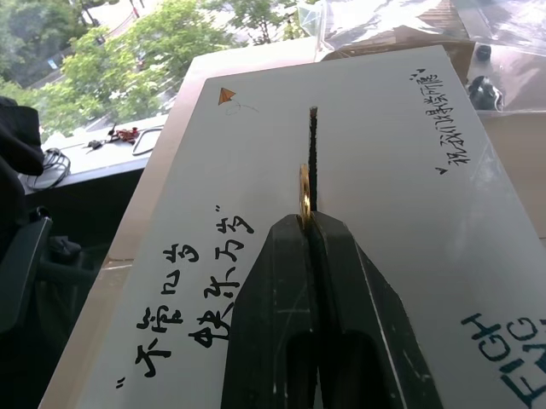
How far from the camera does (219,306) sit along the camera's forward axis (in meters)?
0.094

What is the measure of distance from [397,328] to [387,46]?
280mm

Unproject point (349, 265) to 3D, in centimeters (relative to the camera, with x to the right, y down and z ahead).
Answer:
(1.6, 1.3, 7.0)

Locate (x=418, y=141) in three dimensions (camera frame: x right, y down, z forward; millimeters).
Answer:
(51, -22, 118)

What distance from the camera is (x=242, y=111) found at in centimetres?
15.4

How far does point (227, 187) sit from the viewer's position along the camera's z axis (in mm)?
125

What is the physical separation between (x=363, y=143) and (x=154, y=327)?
0.092 m

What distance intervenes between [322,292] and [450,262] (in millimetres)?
42

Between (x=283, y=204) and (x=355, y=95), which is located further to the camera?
(x=355, y=95)

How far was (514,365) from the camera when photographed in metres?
0.070

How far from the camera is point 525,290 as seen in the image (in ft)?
0.260

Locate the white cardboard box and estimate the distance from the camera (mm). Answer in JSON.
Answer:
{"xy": [375, 221], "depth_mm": 101}

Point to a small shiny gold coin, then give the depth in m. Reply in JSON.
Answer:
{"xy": [304, 194], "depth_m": 0.107}

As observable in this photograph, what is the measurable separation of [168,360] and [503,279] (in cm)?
8.7

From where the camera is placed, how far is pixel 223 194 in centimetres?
12.2

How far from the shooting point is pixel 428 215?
9.9 cm

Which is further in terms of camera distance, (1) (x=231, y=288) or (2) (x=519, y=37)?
(2) (x=519, y=37)

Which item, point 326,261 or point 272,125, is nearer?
point 326,261

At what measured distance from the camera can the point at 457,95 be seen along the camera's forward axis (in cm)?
13.0
